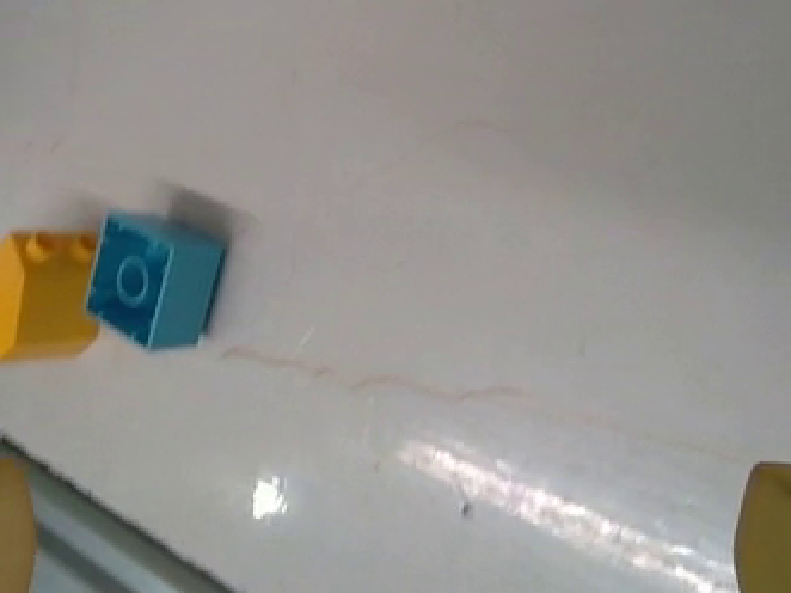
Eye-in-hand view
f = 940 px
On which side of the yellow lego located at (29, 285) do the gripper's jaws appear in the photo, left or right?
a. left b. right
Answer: b
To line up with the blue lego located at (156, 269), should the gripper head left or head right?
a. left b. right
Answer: a
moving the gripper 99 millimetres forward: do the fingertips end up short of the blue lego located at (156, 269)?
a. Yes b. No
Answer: a
